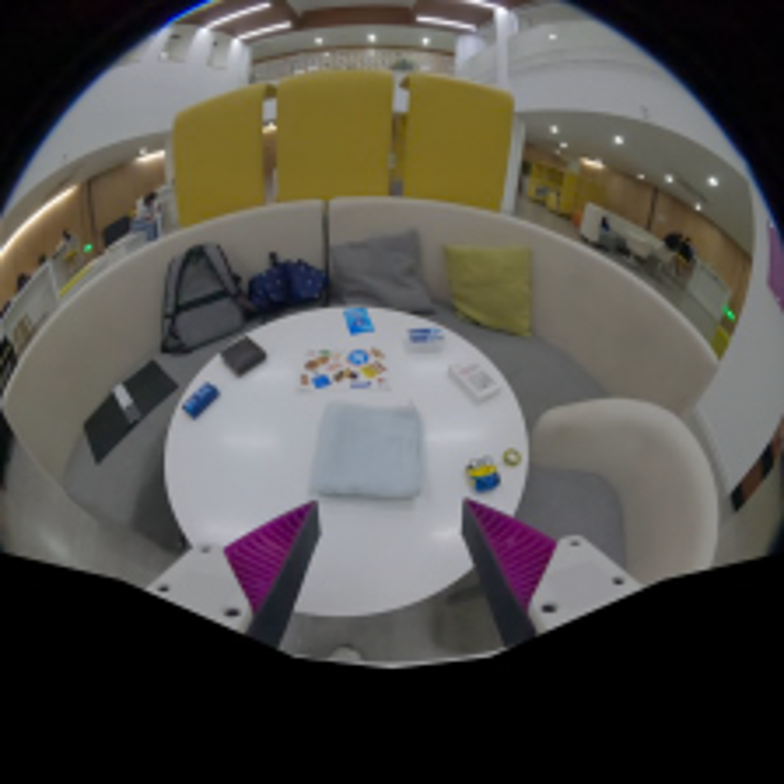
need width of the pale blue towel
[A] 7.5 inches
[B] 35.8 inches
[C] 16.4 inches
[D] 78.4 inches

[A] 7.5 inches

the depth at the pale blue towel?
[A] 12.2 inches
[B] 22.3 inches

[B] 22.3 inches

